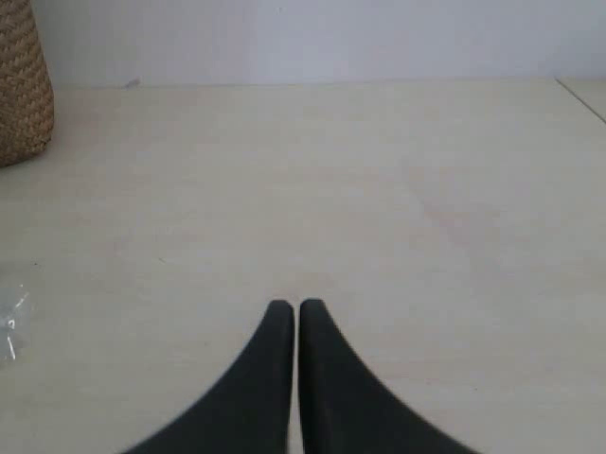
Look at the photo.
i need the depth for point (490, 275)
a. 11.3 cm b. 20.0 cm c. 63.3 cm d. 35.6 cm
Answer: d
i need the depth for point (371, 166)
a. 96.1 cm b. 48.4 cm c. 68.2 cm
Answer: b
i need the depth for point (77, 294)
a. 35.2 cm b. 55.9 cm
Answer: a
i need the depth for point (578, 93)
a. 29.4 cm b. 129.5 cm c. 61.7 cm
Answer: c
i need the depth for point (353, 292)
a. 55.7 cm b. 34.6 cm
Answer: b
